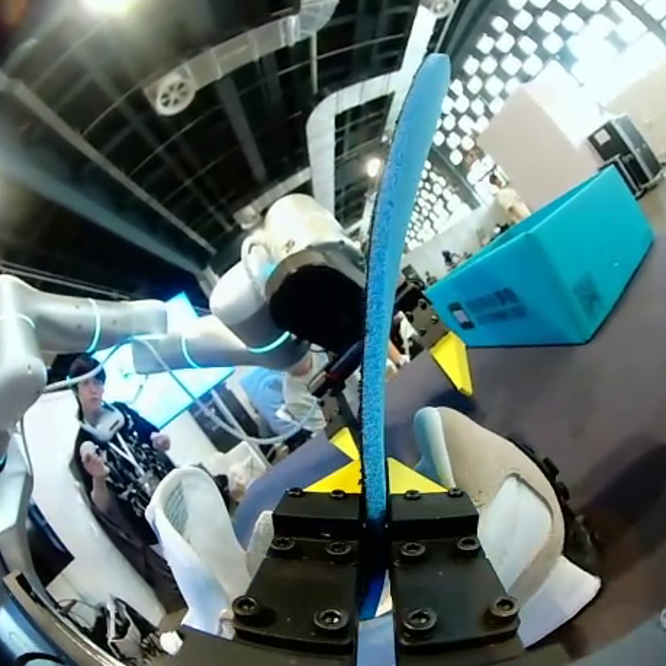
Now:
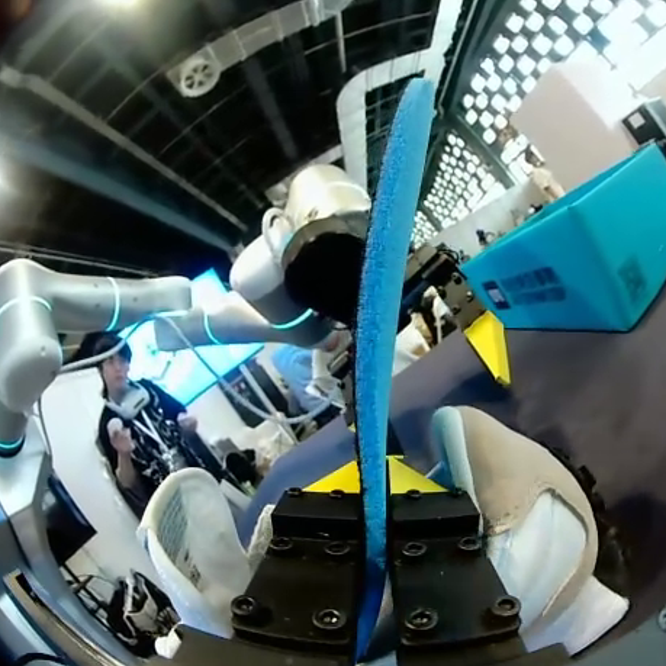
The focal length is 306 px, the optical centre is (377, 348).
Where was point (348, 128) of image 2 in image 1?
[318, 151]
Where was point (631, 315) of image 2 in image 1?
[588, 328]
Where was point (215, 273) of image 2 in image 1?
[186, 297]
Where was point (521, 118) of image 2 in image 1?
[488, 138]
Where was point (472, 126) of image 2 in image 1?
[439, 148]
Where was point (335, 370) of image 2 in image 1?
[315, 389]
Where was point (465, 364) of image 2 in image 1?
[432, 382]
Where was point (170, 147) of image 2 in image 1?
[143, 166]
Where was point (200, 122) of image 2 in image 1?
[173, 142]
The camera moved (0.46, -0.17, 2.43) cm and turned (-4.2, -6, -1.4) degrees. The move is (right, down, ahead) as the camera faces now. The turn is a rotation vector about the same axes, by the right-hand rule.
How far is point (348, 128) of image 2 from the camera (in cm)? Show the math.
Match in image 1: (318, 151)
Lens distortion: too large to triangulate
Estimated depth ~ 469.6 cm
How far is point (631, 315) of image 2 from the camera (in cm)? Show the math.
Match in image 1: (588, 328)
Lens distortion: too large to triangulate
Estimated depth ~ 23.1 cm
